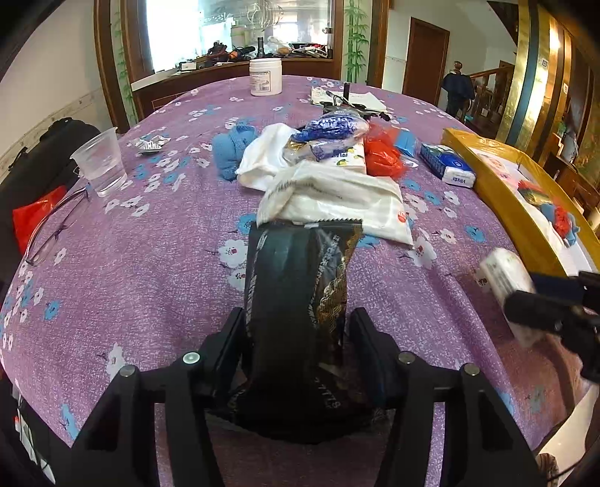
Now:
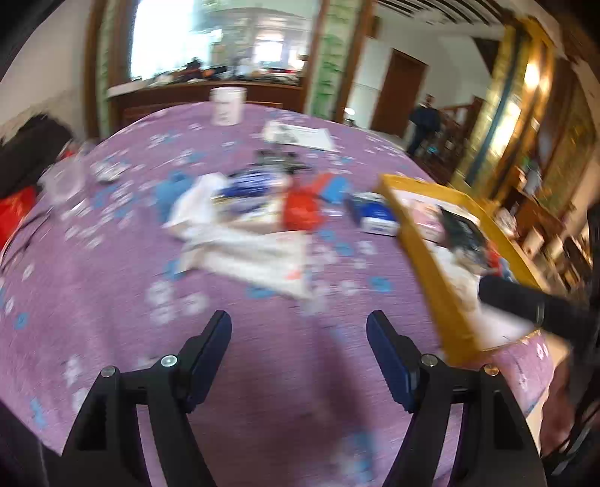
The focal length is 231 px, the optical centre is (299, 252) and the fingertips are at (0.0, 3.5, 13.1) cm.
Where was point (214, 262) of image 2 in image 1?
[305, 205]
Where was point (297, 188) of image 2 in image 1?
[375, 136]
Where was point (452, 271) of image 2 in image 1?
[539, 222]
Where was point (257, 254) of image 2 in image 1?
[356, 194]
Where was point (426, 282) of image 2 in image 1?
[515, 233]
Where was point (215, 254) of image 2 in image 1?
[305, 196]
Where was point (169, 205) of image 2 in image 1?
[233, 156]
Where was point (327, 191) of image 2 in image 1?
[400, 143]
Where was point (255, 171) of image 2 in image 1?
[332, 115]
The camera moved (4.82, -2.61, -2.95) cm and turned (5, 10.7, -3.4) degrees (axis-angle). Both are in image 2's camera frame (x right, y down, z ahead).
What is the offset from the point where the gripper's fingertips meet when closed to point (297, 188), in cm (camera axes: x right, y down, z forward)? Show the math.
Match in image 1: (375, 136)
Lens distortion: too large to triangulate
Depth ≈ 26.5 cm
Right of the camera ≈ -0.2 cm
Down from the camera ≈ -7.5 cm
Offset = (right, down, depth) − fingertips = (-0.2, -7.5, 26.5) − (0.0, 3.5, 13.1) = (-0.2, -11.0, 13.4) cm
Would closing now pinch that exact spot? no
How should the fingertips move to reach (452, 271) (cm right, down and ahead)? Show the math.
Match in image 1: (539, 222)
Lens distortion: too large to triangulate
Depth ≈ 22.9 cm
Right of the camera ≈ 18.1 cm
Down from the camera ≈ 2.3 cm
Offset = (right, down, depth) − fingertips = (18.1, 2.3, 22.9) − (0.0, 3.5, 13.1) = (18.1, -1.2, 9.8) cm
Would closing now pinch that exact spot? no
